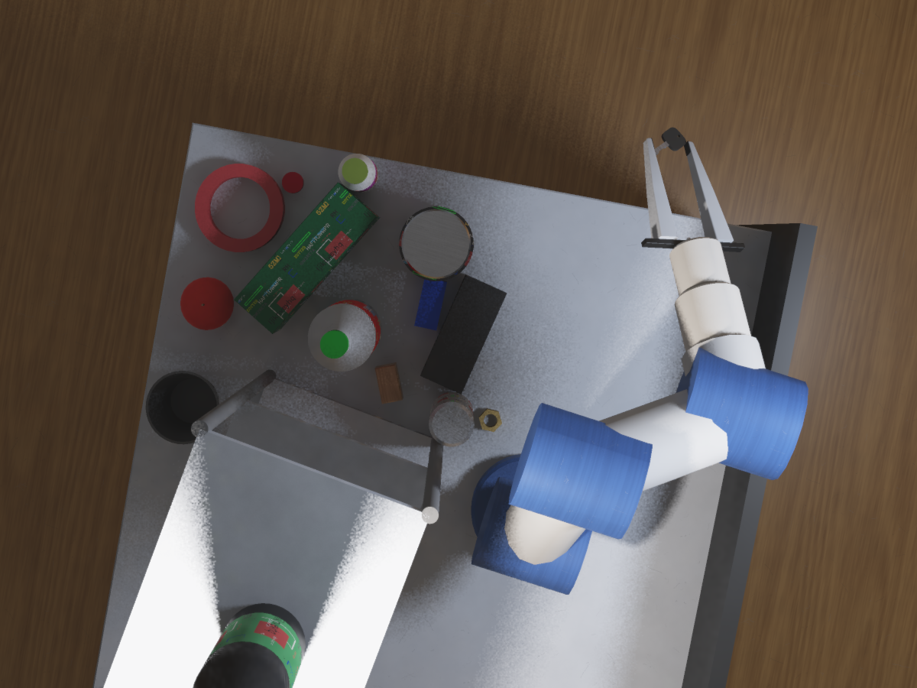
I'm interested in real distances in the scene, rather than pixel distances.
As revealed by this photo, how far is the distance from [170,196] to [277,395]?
2.802 ft

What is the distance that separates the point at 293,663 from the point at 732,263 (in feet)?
2.975

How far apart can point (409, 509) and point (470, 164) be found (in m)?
1.399

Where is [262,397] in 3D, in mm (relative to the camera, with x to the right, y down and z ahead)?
(-242, 66, 2161)

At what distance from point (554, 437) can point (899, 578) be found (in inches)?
57.75

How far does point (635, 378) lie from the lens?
217.5 cm

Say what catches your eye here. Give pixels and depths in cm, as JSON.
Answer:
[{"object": "bottle", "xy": [345, 335], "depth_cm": 187.7}, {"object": "key", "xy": [672, 140], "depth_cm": 190.4}]

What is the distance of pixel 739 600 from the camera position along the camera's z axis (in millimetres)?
2020

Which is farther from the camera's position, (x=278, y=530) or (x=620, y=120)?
(x=620, y=120)

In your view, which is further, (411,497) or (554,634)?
(554,634)

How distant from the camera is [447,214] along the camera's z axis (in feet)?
6.638

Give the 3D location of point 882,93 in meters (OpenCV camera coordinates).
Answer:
(0.703, -0.415, 2.904)

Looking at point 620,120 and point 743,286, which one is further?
point 620,120

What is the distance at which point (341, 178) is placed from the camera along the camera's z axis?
2.067 metres

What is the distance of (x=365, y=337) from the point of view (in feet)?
6.443

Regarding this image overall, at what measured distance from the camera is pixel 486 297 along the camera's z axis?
83.74 inches

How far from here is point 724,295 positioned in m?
1.793

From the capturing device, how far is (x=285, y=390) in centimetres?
216.0
